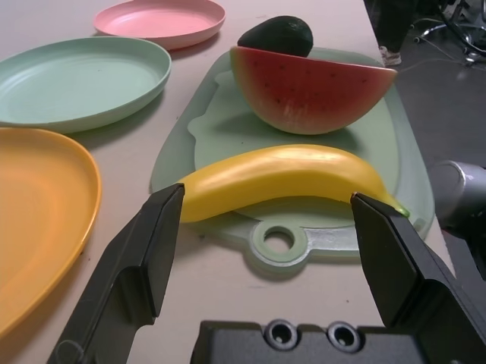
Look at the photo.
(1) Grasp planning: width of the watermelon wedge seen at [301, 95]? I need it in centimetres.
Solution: Approximately 6.0 centimetres.
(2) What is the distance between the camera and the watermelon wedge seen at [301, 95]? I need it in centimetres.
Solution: Its depth is about 24.5 centimetres.
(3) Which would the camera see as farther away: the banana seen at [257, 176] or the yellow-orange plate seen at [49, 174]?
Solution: The yellow-orange plate is further away.
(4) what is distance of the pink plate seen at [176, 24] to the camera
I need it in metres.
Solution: The depth is 0.476 metres.
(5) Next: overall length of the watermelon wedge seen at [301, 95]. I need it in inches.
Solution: Roughly 4.5 inches.
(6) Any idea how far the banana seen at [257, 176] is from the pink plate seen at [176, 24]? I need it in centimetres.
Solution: My estimate is 39.5 centimetres.
